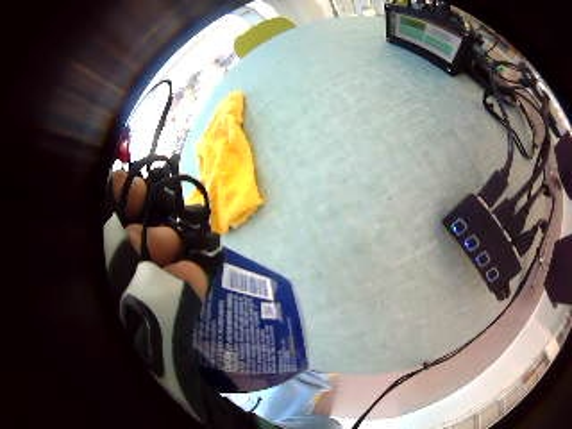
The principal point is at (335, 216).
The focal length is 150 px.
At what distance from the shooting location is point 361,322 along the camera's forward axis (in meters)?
0.136

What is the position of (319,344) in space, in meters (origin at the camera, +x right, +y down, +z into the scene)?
(-0.023, 0.179, 0.153)

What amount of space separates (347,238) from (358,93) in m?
0.161

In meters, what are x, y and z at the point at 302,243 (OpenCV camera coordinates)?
(-0.033, 0.029, 0.148)

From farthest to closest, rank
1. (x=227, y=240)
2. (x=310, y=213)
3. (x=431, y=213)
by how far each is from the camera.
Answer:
(x=227, y=240), (x=310, y=213), (x=431, y=213)

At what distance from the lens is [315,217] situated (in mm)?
143

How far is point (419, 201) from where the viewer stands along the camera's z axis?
4.68 inches

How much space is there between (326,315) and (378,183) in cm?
15.6

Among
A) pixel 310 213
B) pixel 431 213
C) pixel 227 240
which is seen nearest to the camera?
pixel 431 213

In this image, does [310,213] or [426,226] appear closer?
[426,226]

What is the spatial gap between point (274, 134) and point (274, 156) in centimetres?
3.1

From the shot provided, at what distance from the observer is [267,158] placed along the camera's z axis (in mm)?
156

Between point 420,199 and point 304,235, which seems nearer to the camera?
point 420,199

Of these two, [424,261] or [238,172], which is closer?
[424,261]

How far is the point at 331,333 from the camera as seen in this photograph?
0.479 feet

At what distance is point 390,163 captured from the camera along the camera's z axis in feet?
0.406

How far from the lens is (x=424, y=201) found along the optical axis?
118 mm

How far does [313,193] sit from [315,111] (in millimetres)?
98

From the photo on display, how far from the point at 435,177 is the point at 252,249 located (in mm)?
222

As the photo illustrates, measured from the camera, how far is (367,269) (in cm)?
13.3

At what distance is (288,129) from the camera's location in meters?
0.148

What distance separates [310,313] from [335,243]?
9.8cm

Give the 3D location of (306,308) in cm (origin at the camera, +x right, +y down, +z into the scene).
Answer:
(-3.5, 11.1, 15.2)
